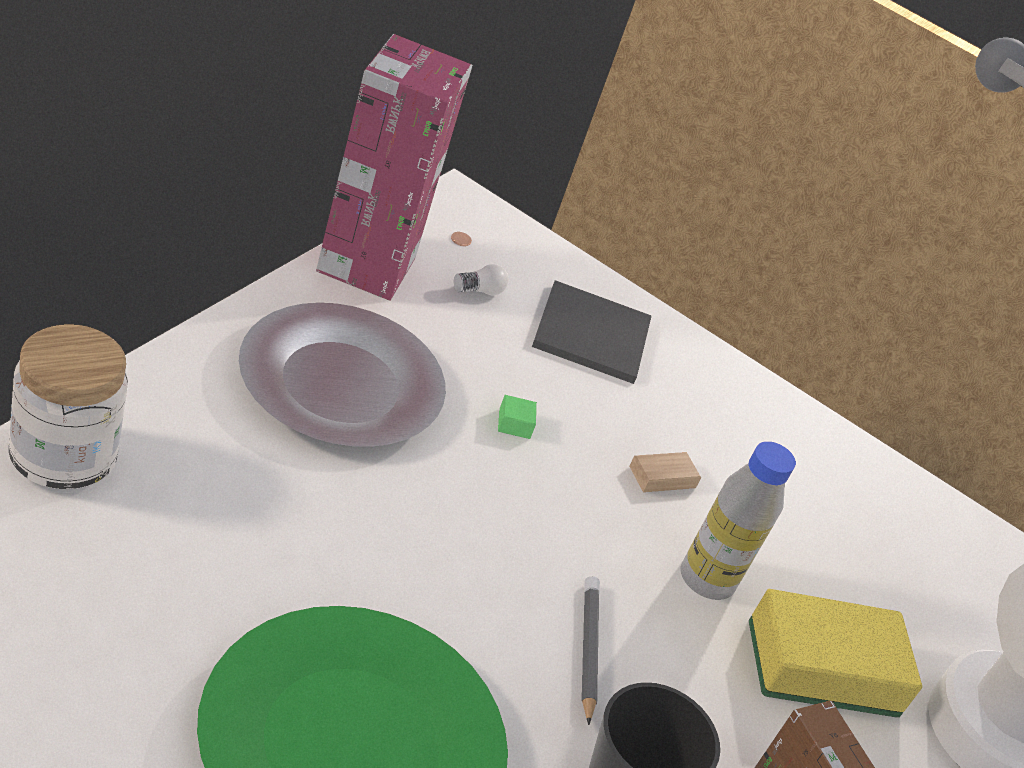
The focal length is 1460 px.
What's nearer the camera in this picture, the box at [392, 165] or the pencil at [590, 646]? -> The pencil
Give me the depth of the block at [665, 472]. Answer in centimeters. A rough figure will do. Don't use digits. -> One hundred fifteen centimetres
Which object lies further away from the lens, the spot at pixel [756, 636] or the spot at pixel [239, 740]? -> The spot at pixel [756, 636]
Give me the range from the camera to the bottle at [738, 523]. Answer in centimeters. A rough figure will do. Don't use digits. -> One hundred three centimetres
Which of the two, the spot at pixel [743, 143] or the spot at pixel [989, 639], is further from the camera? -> The spot at pixel [743, 143]
